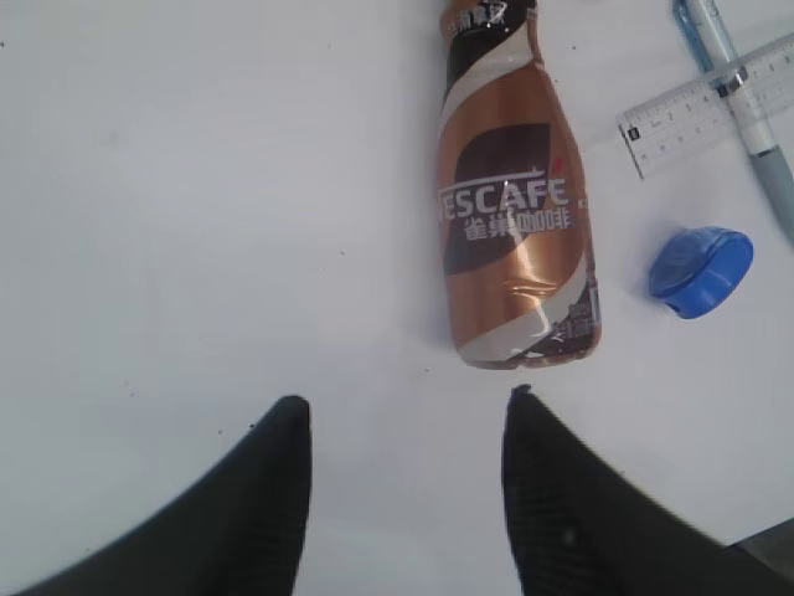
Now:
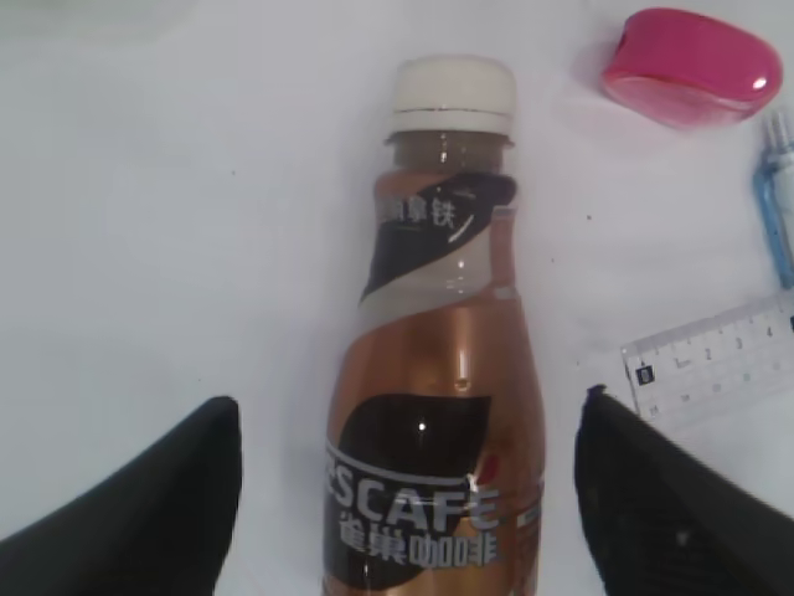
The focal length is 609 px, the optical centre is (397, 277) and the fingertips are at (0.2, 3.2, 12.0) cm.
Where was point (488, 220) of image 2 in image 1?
[524, 18]
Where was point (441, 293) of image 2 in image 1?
[505, 65]
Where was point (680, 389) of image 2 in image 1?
[658, 141]
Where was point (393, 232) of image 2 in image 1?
[464, 38]
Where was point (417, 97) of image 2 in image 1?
out of view
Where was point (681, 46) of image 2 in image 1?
out of view
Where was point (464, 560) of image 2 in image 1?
[552, 225]
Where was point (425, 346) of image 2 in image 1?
[502, 97]
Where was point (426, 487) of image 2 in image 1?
[521, 180]
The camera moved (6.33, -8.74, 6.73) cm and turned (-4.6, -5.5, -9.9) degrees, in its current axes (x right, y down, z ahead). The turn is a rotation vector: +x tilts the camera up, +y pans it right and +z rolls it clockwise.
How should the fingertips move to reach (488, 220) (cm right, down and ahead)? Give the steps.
In image 1: (524, 18)
Lens distortion: small
Without the rotation = (524, 18) rotated by (4.6, 5.5, 9.9) degrees = (643, -17)
Shift in y = -17 - 220 = -237 px
Pixels from centre = -17 - 277 = -294 px
Depth = (focal length × move down - pixels from centre × move ahead) / shift = (609 × (-8.74) - (-294) × 6.73) / (-237) = (-5322.66 - (-1978.62)) / (-237) = -3344.04 / (-237) = 14.1 cm
Right of the camera = (x - centre x) × depth / focal length = (488 - 397) × 14.1 / 609 = 2.1 cm
Down from the camera = (y - centre y) × depth / focal length = (220 - 277) × 14.1 / 609 = -1.3 cm
From the fingertips = (right, down, depth) - fingertips = (2.1, -1.3, 14.1) - (0.2, 3.2, 12.0) = (1.9, -4.5, 2.1) cm
If I closed now, would that point be between the fingertips? no
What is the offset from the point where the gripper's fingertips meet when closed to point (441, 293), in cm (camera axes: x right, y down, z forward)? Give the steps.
In image 1: (505, 65)
Lens distortion: small
Without the rotation = (505, 65) rotated by (4.6, 5.5, 9.9) degrees = (612, 31)
Shift in y = 31 - 293 = -262 px
Pixels from centre = 31 - 277 = -246 px
Depth = (focal length × move down - pixels from centre × move ahead) / shift = (609 × (-8.74) - (-246) × 6.73) / (-262) = (-5322.66 - (-1655.58)) / (-262) = -3667.08 / (-262) = 14.0 cm
Right of the camera = (x - centre x) × depth / focal length = (441 - 397) × 14.0 / 609 = 1.0 cm
Down from the camera = (y - centre y) × depth / focal length = (293 - 277) × 14.0 / 609 = 0.4 cm
From the fingertips = (right, down, depth) - fingertips = (1.0, 0.4, 14.0) - (0.2, 3.2, 12.0) = (0.8, -2.8, 2.0) cm
If I closed now, would that point be between the fingertips? no
